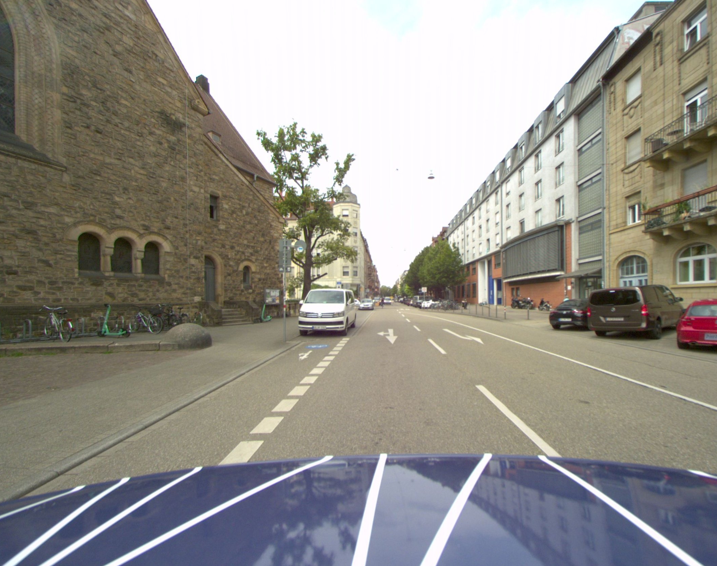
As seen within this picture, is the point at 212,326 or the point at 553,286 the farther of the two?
the point at 553,286

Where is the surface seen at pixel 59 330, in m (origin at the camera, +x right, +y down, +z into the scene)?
(-8.97, 1.47, 10.11)

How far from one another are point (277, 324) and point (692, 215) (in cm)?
2058

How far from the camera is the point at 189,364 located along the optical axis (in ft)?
26.4

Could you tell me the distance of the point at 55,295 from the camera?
11280 mm

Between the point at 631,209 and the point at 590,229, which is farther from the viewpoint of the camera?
the point at 590,229

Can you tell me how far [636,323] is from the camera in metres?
9.53

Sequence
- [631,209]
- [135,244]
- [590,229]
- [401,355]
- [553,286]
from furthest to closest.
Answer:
[553,286] → [590,229] → [631,209] → [135,244] → [401,355]

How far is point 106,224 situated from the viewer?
12682 millimetres

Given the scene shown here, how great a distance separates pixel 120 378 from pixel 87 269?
26.2ft

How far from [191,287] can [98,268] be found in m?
3.39

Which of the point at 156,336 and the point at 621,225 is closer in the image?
the point at 156,336

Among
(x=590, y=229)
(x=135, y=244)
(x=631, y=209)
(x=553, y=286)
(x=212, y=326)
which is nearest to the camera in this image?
(x=135, y=244)

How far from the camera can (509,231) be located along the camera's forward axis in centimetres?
3578

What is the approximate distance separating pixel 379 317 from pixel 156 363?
17646 mm

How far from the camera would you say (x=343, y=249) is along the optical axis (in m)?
41.3

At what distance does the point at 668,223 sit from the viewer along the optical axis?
14329 mm

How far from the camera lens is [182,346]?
911 centimetres

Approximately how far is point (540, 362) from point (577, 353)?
89.3 inches

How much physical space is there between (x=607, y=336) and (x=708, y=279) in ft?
23.2

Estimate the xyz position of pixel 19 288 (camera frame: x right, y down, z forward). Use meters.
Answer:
(-10.51, 0.21, 10.62)

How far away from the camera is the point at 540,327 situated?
1582cm

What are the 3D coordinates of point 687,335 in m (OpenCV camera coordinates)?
(8.94, 1.42, 7.56)
